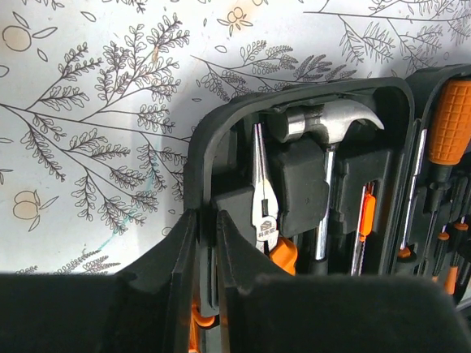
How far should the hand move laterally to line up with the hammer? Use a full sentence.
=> The horizontal offset in the image from the tool tip to the hammer is 6.4cm to the right.
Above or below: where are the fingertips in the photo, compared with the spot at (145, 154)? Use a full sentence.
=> In the photo, the fingertips are below the spot at (145, 154).
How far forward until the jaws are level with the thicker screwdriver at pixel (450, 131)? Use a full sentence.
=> The gripper's remaining advance to be level with the thicker screwdriver at pixel (450, 131) is 8.8cm.
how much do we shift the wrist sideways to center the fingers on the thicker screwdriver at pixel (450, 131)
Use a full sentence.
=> The horizontal offset in the image from the tool tip to the thicker screwdriver at pixel (450, 131) is 17.6cm to the right.
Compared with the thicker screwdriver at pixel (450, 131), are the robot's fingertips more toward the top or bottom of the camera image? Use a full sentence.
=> The robot's fingertips are nearer the bottom of the camera image than the thicker screwdriver at pixel (450, 131).
